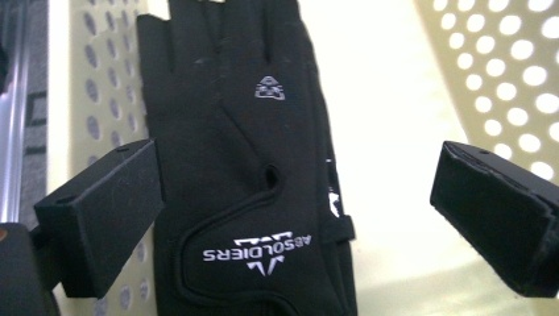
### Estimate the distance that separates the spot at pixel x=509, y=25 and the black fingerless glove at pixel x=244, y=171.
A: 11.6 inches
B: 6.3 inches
B: 6.3 inches

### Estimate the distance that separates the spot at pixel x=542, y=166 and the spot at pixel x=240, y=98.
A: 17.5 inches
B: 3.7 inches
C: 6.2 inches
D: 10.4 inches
C: 6.2 inches

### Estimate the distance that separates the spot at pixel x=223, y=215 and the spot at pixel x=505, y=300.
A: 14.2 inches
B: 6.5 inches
B: 6.5 inches

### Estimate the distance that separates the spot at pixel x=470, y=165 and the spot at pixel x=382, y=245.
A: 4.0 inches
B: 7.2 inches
A: 4.0 inches

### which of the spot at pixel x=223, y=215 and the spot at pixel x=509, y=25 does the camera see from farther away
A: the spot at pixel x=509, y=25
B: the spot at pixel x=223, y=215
A: the spot at pixel x=509, y=25

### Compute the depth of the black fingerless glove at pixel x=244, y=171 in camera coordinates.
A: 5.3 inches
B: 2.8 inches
A: 5.3 inches

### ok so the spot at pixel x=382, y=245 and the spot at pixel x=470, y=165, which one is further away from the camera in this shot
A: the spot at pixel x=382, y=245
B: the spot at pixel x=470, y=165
A: the spot at pixel x=382, y=245

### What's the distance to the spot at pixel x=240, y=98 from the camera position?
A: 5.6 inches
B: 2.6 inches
A: 5.6 inches

